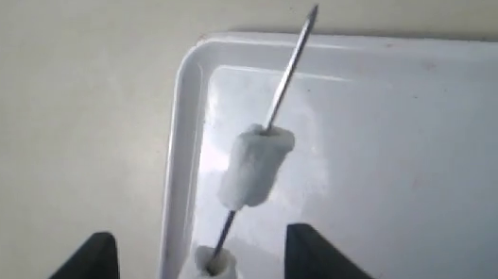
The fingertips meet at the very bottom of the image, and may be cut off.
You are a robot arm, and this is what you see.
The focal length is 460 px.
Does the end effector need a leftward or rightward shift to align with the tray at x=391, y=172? From what I can see, right.
